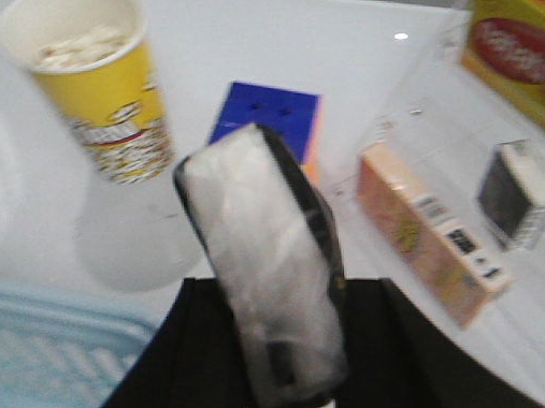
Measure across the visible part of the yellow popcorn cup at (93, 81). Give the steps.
Actual span ≈ 9.5 cm
Opposite edges: (57, 109), (145, 42)
Span in the image = sqrt((145 - 57)^2 + (109 - 42)^2) = 111 px
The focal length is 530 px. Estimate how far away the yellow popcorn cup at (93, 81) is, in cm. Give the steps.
Depth = focal length * actual span / span in the image = 530 * 9.5 / 111 = 45.4 cm
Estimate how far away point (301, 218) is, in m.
0.094
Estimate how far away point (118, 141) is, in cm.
48.3
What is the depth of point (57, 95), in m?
0.420
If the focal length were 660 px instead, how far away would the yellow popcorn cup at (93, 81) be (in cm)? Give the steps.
Depth = focal length * actual span / span in the image = 660 * 9.5 / 111 = 56.5 cm
